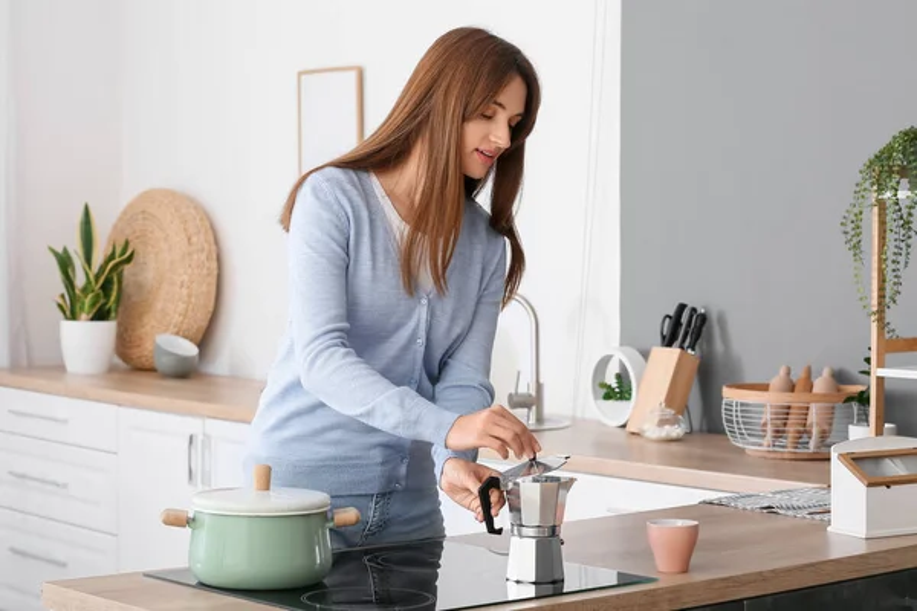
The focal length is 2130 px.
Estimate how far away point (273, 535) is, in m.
2.593
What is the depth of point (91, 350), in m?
6.998
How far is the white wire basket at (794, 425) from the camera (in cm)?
450.6
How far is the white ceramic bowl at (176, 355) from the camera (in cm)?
688.8
